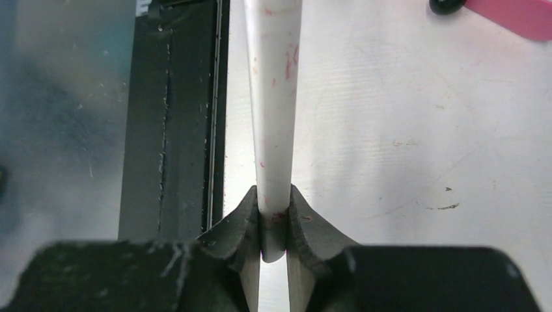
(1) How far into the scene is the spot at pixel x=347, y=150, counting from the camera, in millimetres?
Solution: 289
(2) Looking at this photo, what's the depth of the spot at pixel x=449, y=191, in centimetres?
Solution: 25.7
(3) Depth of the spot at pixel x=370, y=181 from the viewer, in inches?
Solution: 11.0
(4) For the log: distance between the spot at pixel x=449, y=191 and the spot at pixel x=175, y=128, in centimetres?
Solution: 31.4
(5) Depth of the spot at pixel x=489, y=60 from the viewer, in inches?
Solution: 10.1
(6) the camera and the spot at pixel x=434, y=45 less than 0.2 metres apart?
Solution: nope
